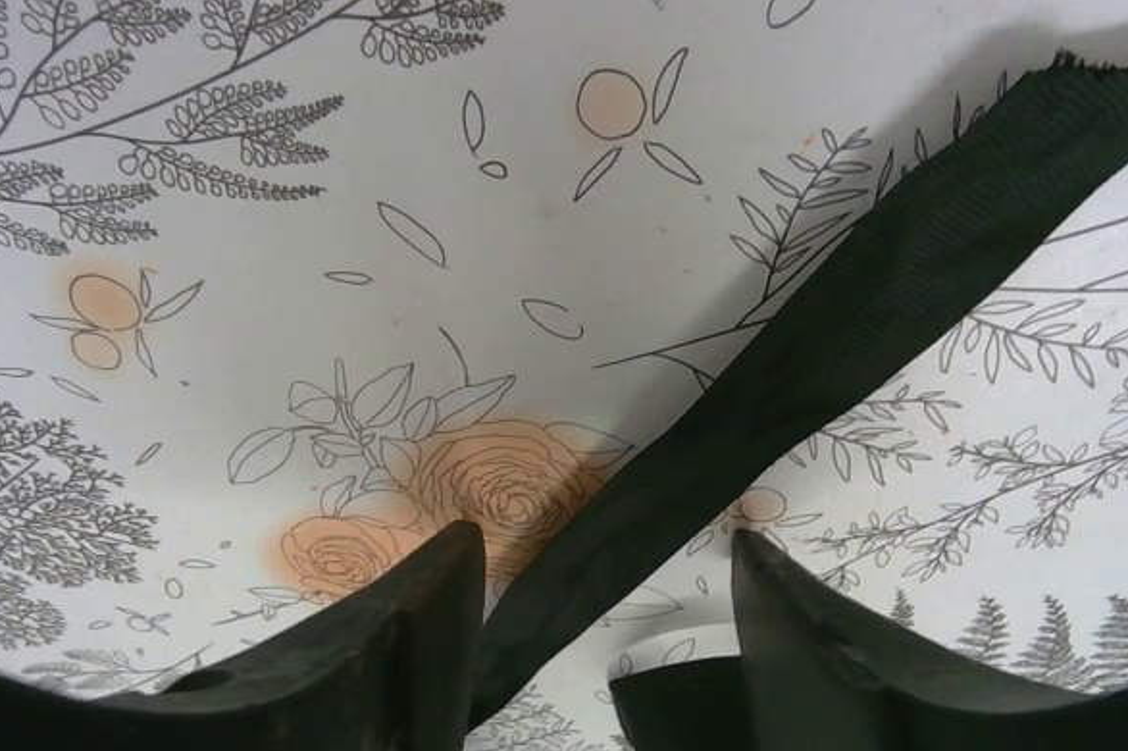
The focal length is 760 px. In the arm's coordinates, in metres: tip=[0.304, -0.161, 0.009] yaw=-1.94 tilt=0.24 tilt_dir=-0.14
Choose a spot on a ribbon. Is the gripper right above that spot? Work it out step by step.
Ribbon: pixel (820, 349)
Going straight down, the gripper lands at: (605, 541)
Offset right in the picture ≈ 0.035 m
Offset up in the picture ≈ 0.046 m
Picture right, in the arm's axes = (cos(yaw), sin(yaw)) = (cos(-1.94), sin(-1.94)) = (-0.361, -0.933)
Picture up, in the arm's axes = (-sin(yaw), cos(yaw)) = (0.933, -0.361)
Move = offset right * picture right + offset up * picture up = 0.035 * (-0.361, -0.933) + 0.046 * (0.933, -0.361) = (0.030, -0.049) m
Goal = tip + move = (0.304, -0.161) + (0.030, -0.049) = (0.334, -0.210) m
Distance to move = sqrt(0.030^2 + (-0.049)^2) = 0.057 m
Lined up (within 0.02 m)? 0.057 >= 0.02, so no
